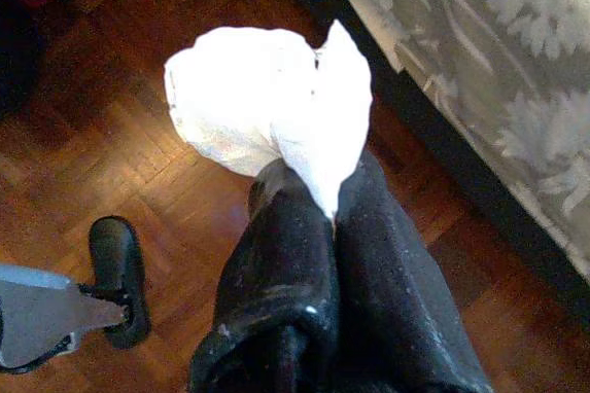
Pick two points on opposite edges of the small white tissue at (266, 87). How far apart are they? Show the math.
Actual size ≈ 4.2 cm
Edges: (188, 49), (365, 135)
Size in pixels = √((365 − 188)² + (135 − 49)²) = 197 px
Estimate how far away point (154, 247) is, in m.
0.623
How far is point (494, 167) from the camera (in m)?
0.444
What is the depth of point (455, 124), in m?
0.445
